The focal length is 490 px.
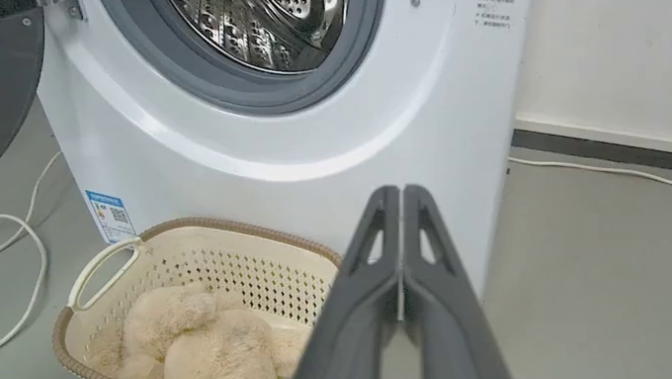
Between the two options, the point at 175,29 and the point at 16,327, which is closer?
the point at 175,29

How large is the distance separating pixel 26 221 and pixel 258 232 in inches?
22.00

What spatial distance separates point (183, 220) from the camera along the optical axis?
0.676m

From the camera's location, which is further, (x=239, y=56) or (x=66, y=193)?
(x=66, y=193)

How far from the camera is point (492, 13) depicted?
1.245 ft

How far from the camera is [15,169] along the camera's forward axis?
1.113 meters

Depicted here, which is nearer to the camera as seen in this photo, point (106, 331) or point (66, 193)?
point (106, 331)

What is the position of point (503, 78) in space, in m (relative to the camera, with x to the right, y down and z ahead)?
(0.145, -0.097, 0.407)

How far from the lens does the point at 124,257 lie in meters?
0.844

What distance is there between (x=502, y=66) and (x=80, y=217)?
0.843m

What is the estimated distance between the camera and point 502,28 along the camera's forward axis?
383 millimetres

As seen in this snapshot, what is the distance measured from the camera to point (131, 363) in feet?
1.907

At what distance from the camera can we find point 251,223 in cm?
66.0

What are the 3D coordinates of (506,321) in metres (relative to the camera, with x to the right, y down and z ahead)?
(0.248, 0.192, 0.693)

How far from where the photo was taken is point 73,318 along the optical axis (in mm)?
572

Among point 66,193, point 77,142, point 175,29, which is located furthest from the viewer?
point 66,193

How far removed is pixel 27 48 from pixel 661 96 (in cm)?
100.1

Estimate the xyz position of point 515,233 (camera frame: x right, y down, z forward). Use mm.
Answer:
(316, 76, 834)

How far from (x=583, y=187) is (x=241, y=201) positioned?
67.1cm

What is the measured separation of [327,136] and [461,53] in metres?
0.188

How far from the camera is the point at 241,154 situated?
614 mm

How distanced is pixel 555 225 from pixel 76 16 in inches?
30.98

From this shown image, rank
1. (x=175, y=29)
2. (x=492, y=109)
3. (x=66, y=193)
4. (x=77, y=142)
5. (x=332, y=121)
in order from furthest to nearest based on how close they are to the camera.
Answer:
1. (x=66, y=193)
2. (x=77, y=142)
3. (x=175, y=29)
4. (x=332, y=121)
5. (x=492, y=109)
